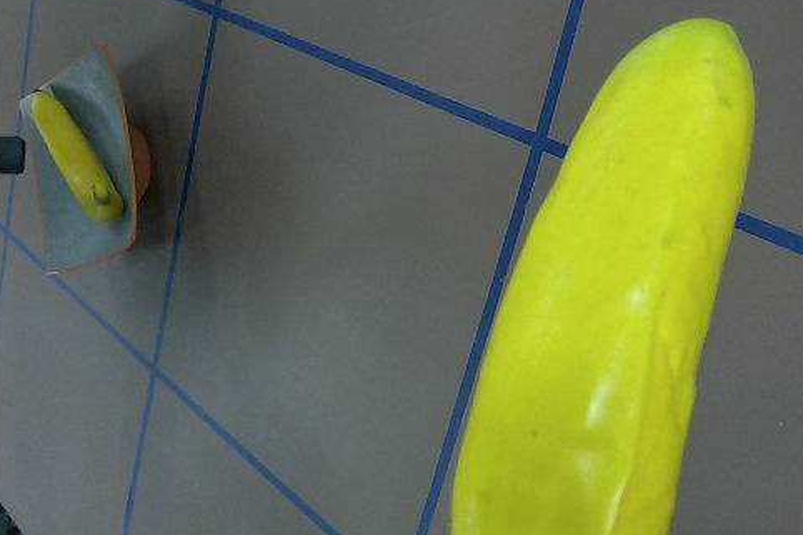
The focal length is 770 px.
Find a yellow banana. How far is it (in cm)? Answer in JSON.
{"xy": [565, 490], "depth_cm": 12.3}
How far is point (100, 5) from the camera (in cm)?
80.8
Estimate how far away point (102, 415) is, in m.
0.846
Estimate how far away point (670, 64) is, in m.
0.165
